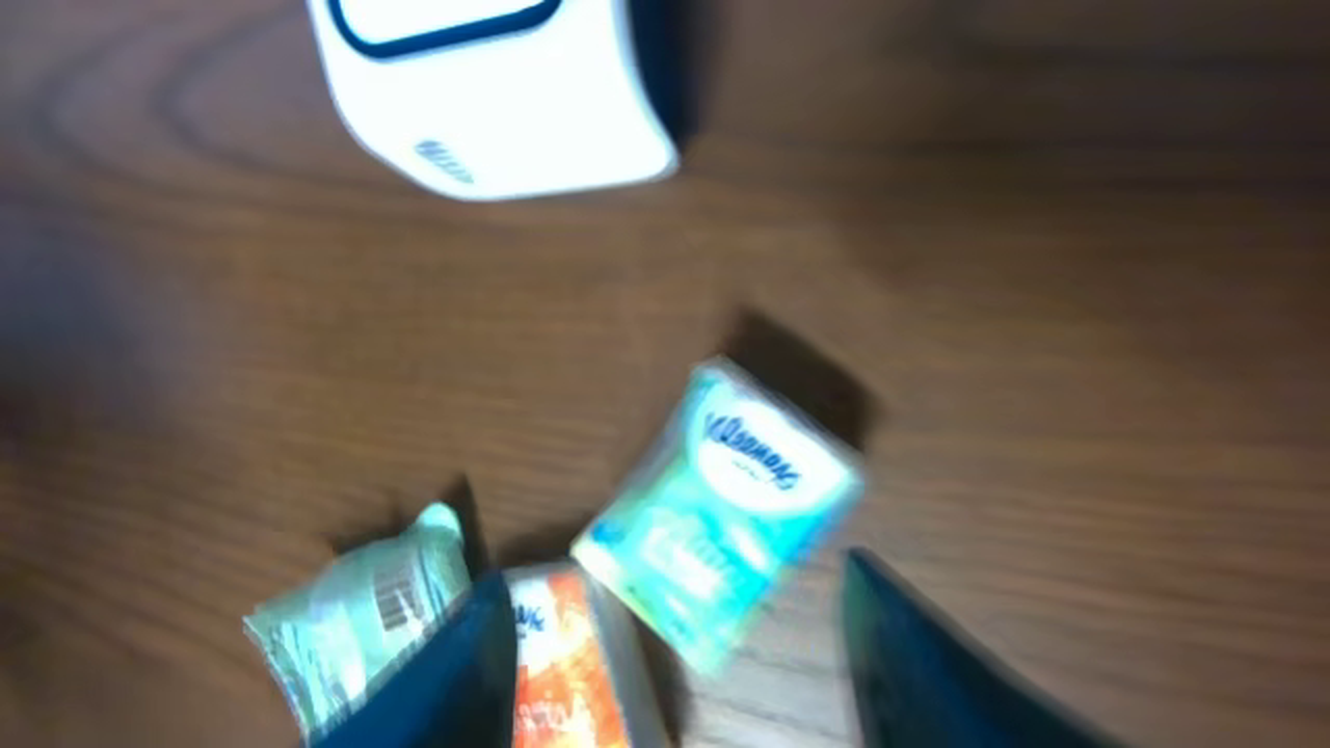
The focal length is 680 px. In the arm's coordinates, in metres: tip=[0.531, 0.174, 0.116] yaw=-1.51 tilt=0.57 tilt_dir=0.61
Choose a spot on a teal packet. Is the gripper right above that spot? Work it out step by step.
Teal packet: pixel (745, 485)
Going straight down, the gripper lands at: (766, 519)
Gap right in the image: about -0.005 m
Gap up in the image: about 0.009 m
Image right, in the arm's axes = (cos(yaw), sin(yaw)) = (cos(-1.51), sin(-1.51)) = (0.061, -0.998)
Image up, in the arm's axes = (-sin(yaw), cos(yaw)) = (0.998, 0.061)
Move = gap right * image right + gap up * image up = -0.005 * (0.061, -0.998) + 0.009 * (0.998, 0.061) = (0.009, 0.006) m
Goal = tip + move = (0.531, 0.174) + (0.009, 0.006) = (0.540, 0.180) m
Length of the move = sqrt(0.009^2 + 0.006^2) = 0.011 m
Lined up (within 0.02 m)? 0.011 < 0.02, so yes
